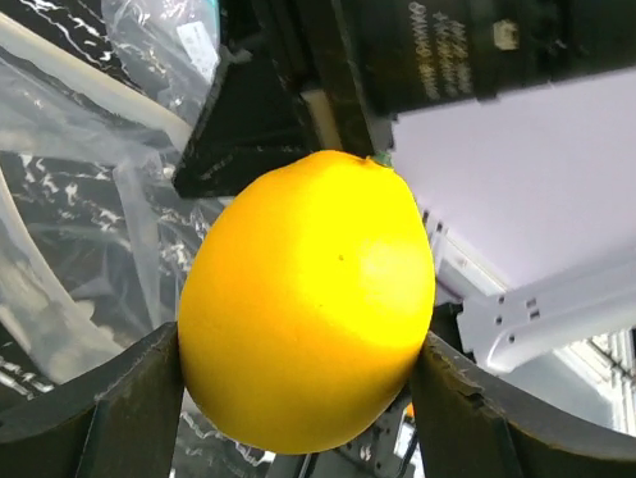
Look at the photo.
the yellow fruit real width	0.062 m
